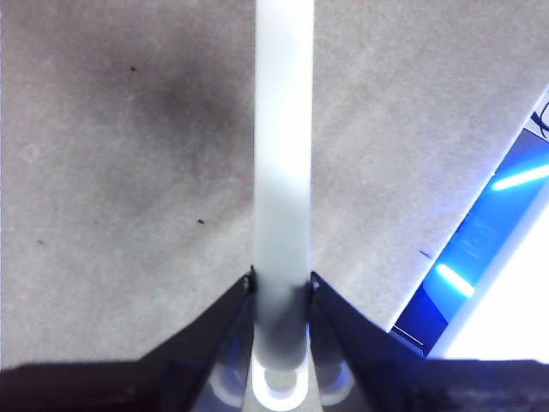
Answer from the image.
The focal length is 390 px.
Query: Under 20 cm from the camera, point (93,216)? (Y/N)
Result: N
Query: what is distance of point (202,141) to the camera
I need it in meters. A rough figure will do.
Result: 0.28
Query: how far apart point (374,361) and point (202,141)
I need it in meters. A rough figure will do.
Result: 0.23
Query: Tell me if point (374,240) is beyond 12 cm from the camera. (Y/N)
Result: Y
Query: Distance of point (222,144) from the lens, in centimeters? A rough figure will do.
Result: 28
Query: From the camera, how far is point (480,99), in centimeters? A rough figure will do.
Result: 26
